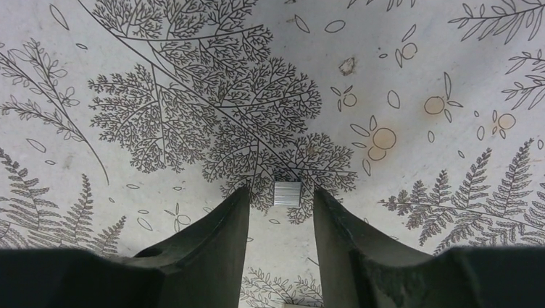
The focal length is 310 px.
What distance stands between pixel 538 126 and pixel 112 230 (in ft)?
0.684

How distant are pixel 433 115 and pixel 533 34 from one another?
4.5 cm

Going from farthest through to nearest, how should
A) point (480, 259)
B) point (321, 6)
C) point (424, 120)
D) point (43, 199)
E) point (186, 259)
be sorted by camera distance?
point (43, 199), point (424, 120), point (321, 6), point (186, 259), point (480, 259)

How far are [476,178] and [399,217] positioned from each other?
0.132 ft

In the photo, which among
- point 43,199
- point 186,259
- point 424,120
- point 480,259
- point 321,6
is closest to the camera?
point 480,259

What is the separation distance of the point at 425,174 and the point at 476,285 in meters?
0.125

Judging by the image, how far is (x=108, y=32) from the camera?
0.384 ft

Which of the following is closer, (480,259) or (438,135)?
(480,259)

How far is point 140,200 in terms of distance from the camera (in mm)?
155

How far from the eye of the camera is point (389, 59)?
0.391ft

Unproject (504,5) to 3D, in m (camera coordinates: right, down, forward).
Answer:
(0.083, -0.053, 0.109)

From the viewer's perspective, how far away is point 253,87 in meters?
0.126

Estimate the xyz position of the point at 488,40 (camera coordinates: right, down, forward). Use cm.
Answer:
(8.2, -4.3, 11.5)

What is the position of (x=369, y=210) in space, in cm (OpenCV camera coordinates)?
(4.9, 2.9, 15.6)

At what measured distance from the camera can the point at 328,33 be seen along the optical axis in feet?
0.379

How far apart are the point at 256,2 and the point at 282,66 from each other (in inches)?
0.96

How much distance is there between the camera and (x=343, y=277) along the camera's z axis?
7.5 cm

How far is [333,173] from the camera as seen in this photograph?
5.72 inches

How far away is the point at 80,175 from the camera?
14.9 centimetres

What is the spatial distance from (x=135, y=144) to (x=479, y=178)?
160mm

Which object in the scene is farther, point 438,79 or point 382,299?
point 438,79

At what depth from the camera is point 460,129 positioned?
0.435 feet

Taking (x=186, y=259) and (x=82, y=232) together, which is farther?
(x=82, y=232)
